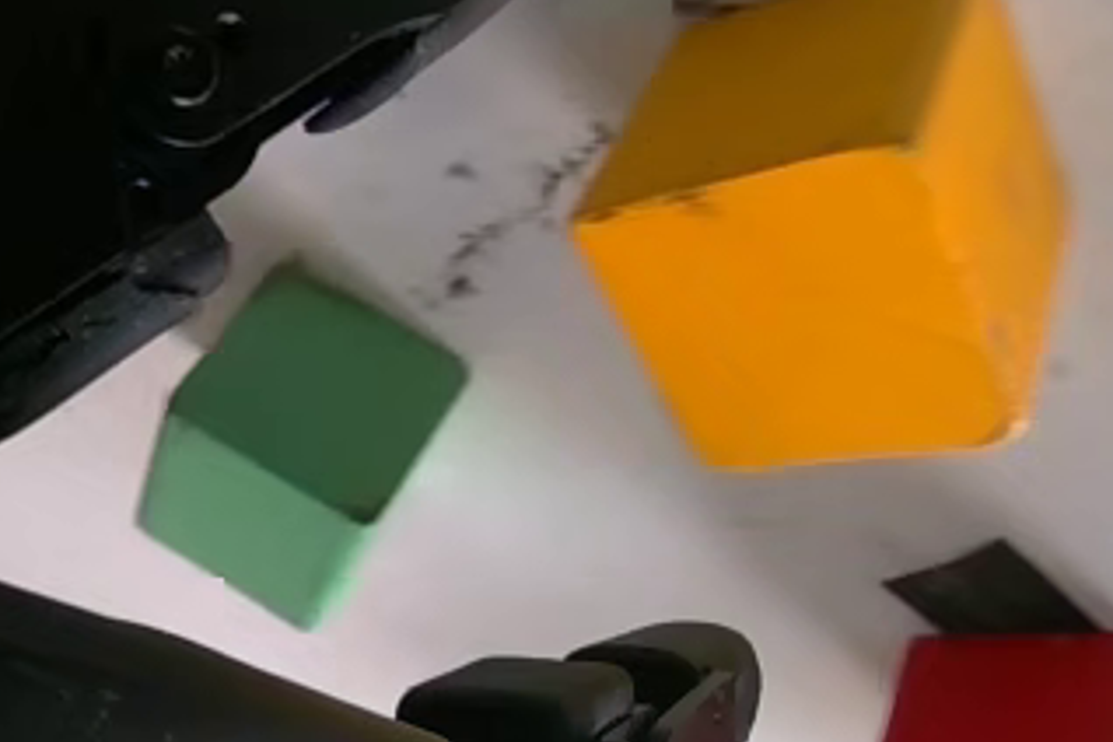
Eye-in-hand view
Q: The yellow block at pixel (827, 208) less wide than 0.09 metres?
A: Yep.
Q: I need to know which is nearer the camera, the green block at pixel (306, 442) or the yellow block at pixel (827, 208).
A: The yellow block.
